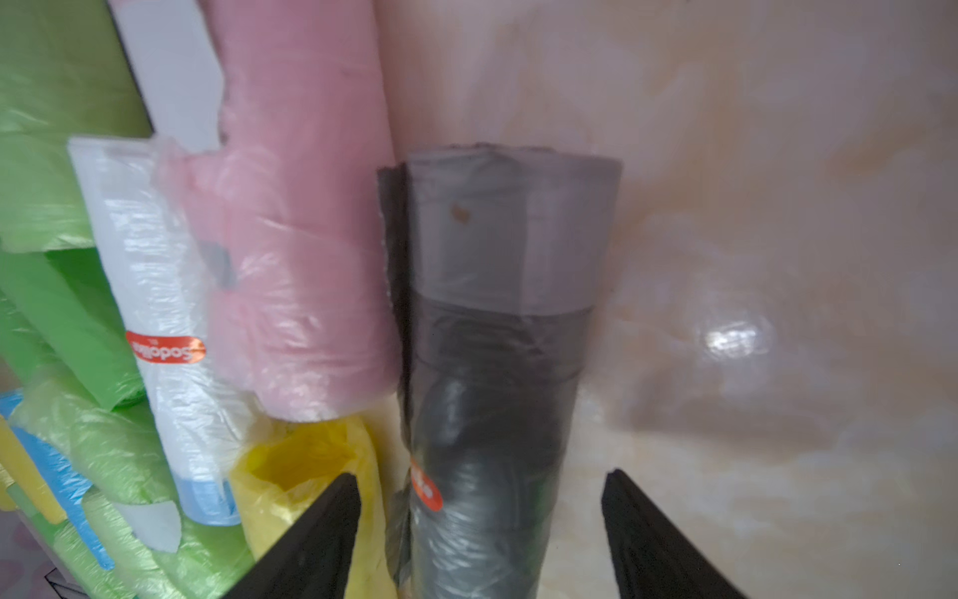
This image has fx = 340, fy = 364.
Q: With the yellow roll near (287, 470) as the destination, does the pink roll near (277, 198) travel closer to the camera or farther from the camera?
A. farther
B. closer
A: A
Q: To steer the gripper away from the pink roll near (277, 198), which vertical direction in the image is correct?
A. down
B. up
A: A
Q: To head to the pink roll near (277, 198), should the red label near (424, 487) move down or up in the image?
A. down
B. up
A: B
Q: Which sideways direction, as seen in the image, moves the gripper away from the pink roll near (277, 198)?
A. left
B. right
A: B
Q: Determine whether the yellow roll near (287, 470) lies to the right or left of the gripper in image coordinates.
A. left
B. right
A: A
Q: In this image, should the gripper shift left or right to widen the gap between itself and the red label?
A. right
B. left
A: A
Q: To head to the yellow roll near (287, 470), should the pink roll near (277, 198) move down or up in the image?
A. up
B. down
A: B
